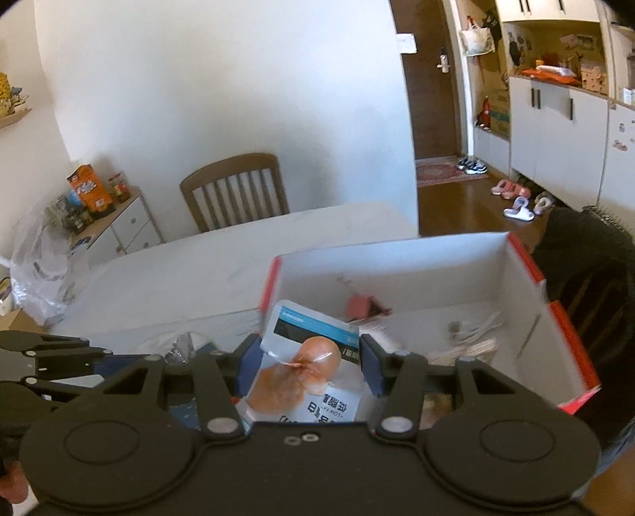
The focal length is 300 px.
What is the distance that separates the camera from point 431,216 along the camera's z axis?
1.97m

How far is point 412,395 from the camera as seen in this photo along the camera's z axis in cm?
6.9

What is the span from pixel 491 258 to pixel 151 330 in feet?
1.71

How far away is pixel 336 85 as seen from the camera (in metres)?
1.02

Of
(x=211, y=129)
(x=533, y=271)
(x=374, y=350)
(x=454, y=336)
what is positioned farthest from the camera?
(x=211, y=129)

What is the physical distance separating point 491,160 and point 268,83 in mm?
2265

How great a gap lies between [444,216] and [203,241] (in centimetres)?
177.3

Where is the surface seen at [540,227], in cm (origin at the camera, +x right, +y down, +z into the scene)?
(158.5, -30.3, 157.7)

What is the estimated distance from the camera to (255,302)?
1.479 feet

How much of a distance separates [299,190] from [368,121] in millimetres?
436

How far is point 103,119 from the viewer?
0.98 m

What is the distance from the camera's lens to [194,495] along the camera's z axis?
34 millimetres

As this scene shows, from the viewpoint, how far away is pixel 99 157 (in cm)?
108.9

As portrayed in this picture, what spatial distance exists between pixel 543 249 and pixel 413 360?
0.60 m

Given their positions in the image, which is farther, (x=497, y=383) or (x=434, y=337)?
(x=434, y=337)

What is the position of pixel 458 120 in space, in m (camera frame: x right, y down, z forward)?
(1.500, -1.543, 2.465)

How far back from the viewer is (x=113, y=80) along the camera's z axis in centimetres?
88.0

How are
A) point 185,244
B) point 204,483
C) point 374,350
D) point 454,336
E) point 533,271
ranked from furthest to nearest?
point 185,244, point 454,336, point 533,271, point 374,350, point 204,483

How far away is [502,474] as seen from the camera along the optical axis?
3.5 cm

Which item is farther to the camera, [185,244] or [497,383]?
[185,244]

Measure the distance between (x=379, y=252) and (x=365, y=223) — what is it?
25.8 cm

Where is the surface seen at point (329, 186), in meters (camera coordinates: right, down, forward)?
(0.080, -0.381, 1.292)

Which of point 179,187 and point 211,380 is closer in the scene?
point 211,380
